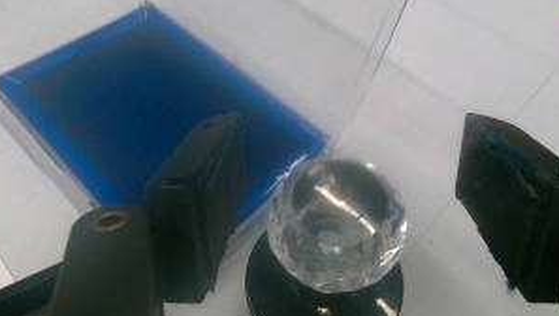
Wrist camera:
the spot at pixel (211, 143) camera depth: 3.5 in.
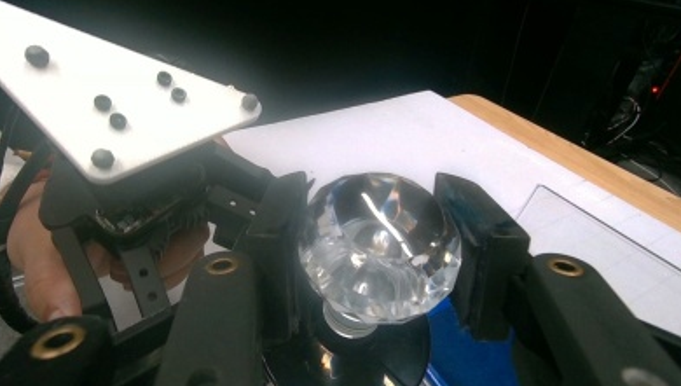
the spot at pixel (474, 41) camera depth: 53.7 in.
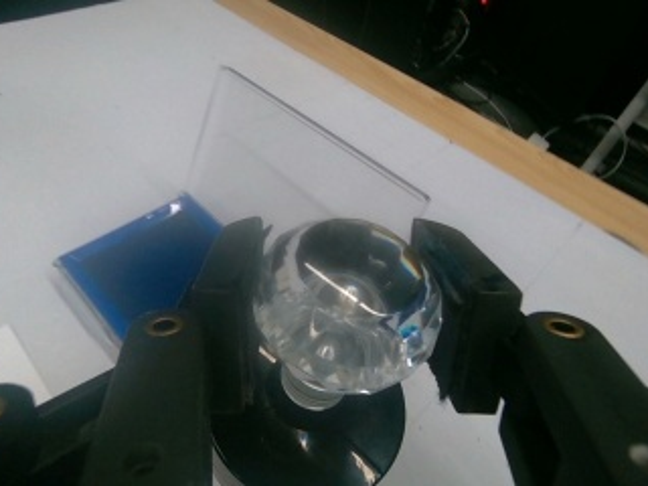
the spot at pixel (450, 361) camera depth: 3.2 in.
